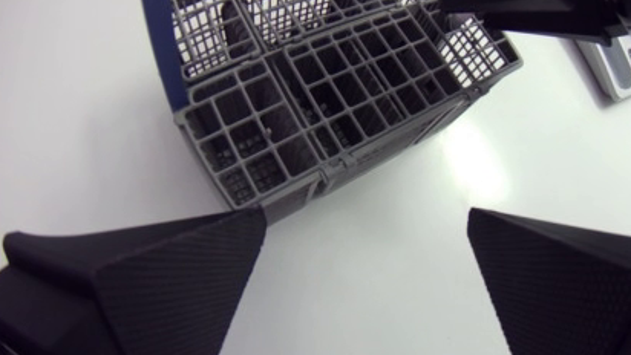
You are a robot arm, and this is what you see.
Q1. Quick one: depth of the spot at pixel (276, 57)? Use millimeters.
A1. 188 millimeters

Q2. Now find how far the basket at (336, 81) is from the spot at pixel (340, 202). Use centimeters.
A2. 12.8 centimeters

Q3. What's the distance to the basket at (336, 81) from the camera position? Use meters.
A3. 0.187 meters

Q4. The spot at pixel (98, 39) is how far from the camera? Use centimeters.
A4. 30.7 centimeters

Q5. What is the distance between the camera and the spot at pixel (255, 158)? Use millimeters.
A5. 166 millimeters

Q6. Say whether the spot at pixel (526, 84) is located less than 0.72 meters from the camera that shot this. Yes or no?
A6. Yes

